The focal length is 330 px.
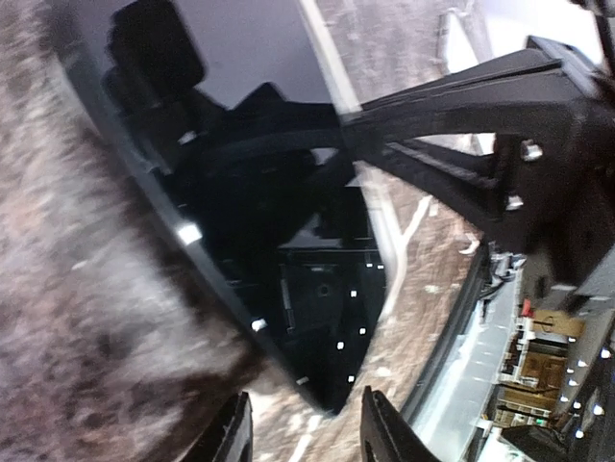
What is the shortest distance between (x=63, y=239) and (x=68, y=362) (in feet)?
0.10

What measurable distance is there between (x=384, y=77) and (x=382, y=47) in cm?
1.7

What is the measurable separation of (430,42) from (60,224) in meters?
0.24

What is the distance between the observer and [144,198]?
7.5 centimetres

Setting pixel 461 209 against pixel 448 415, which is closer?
pixel 461 209

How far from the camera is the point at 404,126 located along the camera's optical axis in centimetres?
10.0

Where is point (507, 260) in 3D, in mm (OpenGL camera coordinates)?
(282, -38, -386)

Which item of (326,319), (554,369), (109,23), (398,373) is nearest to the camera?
(109,23)

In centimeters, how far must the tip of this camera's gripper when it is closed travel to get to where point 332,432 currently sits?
7.3

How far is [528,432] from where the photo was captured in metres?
1.75

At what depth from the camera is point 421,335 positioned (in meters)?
0.21

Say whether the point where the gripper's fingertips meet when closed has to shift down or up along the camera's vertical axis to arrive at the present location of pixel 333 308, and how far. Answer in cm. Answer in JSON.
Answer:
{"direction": "up", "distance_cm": 2.5}

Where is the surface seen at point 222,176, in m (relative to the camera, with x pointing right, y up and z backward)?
(-0.021, 0.015, -0.087)

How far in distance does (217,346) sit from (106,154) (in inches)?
2.47

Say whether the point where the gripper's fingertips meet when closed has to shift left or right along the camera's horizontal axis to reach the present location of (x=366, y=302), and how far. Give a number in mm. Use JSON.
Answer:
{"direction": "right", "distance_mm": 27}

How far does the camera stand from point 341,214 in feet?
0.40

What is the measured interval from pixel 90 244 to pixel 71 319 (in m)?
0.02

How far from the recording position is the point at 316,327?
11.8 centimetres

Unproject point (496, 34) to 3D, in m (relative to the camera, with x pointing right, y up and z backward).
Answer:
(0.301, 0.303, -0.380)

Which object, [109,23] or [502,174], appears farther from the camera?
[502,174]

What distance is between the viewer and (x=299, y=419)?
126mm

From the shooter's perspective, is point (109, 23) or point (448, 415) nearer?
point (109, 23)

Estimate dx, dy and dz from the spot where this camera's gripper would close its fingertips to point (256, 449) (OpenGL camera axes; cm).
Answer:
(-1.9, -3.1, -1.7)

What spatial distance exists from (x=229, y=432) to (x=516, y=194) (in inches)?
4.30

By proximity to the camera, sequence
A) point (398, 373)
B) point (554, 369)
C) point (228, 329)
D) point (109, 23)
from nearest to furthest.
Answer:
point (109, 23) < point (228, 329) < point (398, 373) < point (554, 369)

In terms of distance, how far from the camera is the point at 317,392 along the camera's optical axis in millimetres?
127

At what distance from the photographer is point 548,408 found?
2.87 meters
